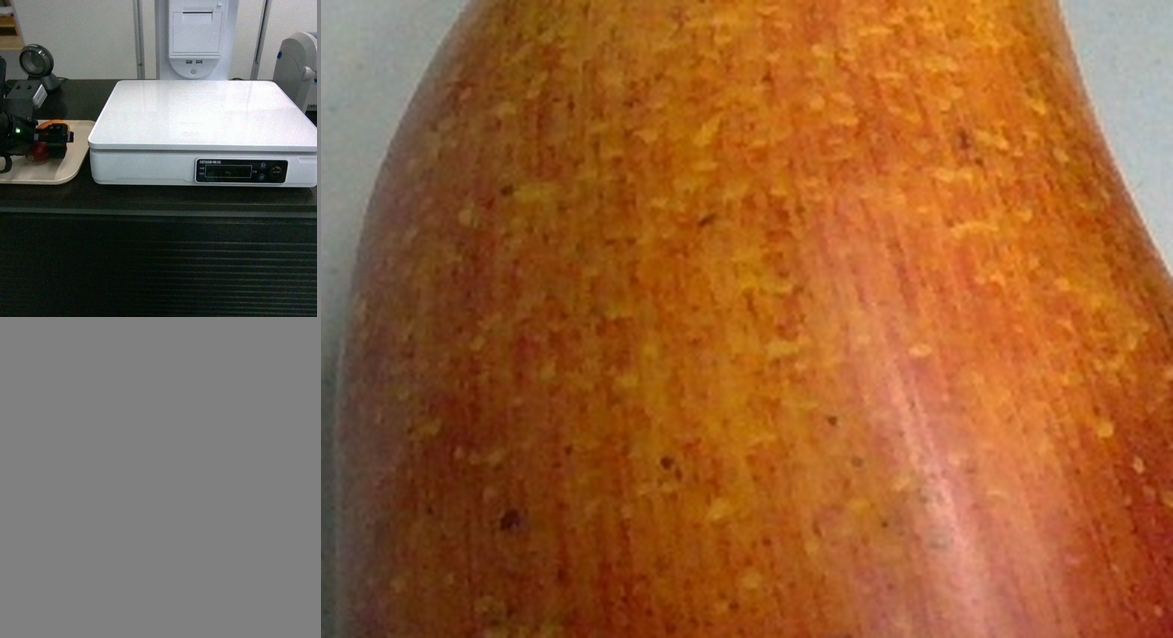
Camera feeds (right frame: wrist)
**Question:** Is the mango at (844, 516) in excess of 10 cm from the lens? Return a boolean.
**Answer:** False

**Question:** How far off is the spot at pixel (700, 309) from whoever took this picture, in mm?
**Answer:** Maybe 62 mm.

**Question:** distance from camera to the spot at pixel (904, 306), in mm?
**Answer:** Looks like 63 mm.

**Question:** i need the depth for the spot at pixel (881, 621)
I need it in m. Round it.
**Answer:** Looks like 0.06 m.

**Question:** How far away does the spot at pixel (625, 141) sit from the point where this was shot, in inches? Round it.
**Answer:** It's about 3 in away.

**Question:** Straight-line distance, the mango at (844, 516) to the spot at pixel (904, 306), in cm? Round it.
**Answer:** About 1 cm, straight-line.

